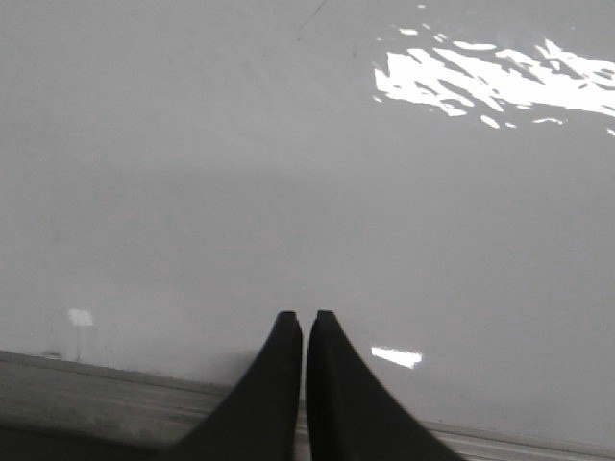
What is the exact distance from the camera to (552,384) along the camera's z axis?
0.139m

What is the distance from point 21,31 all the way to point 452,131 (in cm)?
14.6

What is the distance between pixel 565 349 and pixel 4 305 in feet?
0.557

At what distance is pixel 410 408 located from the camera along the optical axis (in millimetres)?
142

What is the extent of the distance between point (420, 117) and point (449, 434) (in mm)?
96

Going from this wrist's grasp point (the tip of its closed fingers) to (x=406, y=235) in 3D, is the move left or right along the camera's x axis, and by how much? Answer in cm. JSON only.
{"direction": "right", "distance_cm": 3.1}

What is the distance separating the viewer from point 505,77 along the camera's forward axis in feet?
0.508

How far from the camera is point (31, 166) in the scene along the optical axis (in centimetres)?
15.3

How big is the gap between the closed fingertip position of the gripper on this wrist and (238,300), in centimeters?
3.7

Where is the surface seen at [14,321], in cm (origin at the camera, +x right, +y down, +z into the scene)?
(-9.0, 3.4, 14.7)

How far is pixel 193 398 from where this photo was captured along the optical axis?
142mm

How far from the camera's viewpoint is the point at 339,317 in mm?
145

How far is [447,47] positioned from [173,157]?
9.6 centimetres

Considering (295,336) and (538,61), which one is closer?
(295,336)

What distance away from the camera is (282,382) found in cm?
8.1

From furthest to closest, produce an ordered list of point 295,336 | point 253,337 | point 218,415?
point 253,337 → point 295,336 → point 218,415

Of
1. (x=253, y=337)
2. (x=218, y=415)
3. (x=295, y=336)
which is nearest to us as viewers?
(x=218, y=415)

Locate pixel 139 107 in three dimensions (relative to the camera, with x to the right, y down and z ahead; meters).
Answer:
(-0.055, -0.034, 0.156)

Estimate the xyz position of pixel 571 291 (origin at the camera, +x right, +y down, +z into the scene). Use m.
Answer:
(0.079, 0.024, 0.143)

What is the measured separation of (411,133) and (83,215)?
0.107 metres

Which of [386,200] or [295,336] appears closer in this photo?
[295,336]

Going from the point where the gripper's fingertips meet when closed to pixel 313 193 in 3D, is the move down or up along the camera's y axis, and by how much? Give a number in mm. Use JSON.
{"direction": "up", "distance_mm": 39}

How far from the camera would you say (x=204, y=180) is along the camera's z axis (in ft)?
0.501

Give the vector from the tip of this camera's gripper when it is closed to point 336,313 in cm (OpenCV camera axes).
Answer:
(0.9, -0.2, 2.9)

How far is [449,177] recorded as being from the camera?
0.149m

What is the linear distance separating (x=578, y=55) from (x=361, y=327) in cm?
11.2
